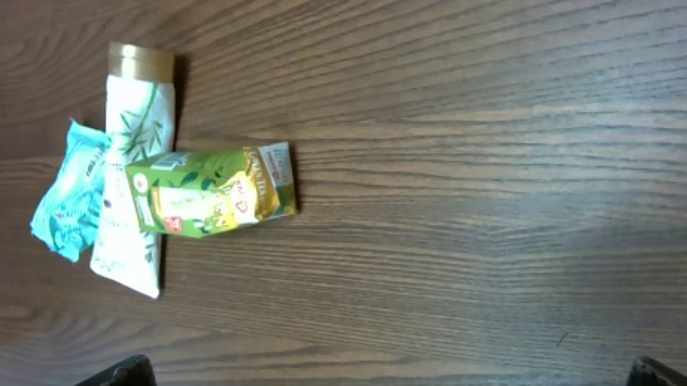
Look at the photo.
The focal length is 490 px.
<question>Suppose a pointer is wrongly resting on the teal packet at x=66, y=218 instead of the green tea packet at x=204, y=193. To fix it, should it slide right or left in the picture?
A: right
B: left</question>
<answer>A: right</answer>
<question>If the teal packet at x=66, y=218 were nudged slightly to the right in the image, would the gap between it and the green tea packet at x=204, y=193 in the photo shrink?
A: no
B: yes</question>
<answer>B: yes</answer>
